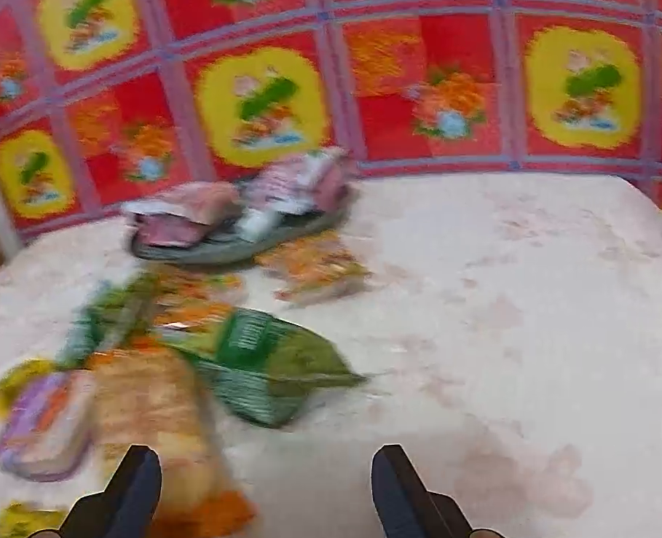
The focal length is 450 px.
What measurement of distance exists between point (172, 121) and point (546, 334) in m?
0.37

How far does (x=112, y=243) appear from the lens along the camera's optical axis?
375 mm

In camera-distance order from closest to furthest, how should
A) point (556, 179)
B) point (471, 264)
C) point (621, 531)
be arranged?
1. point (621, 531)
2. point (471, 264)
3. point (556, 179)

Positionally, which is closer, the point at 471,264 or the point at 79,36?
the point at 471,264

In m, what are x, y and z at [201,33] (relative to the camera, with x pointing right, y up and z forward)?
(-0.107, 0.217, 0.351)

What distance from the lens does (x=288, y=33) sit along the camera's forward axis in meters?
0.35

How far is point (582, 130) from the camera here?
0.35m

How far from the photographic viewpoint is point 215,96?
0.38 meters

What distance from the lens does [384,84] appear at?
36.0 centimetres

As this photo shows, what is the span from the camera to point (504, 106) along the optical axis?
35.2 centimetres

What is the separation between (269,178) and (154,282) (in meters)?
0.14

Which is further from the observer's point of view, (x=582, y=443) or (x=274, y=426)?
(x=274, y=426)

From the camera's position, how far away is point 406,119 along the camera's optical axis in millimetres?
373

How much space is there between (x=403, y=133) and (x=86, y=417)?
33.1 centimetres

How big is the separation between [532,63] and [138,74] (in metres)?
0.35

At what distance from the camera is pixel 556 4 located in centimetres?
29.4

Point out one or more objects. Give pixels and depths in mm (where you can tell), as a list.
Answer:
- purple pack [46,425]: 150 mm
- long biscuit pack [159,432]: 131 mm
- green packet [275,374]: 142 mm
- grey plate [312,228]

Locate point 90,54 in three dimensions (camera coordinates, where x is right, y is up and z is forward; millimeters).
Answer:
(-226, 225, 363)
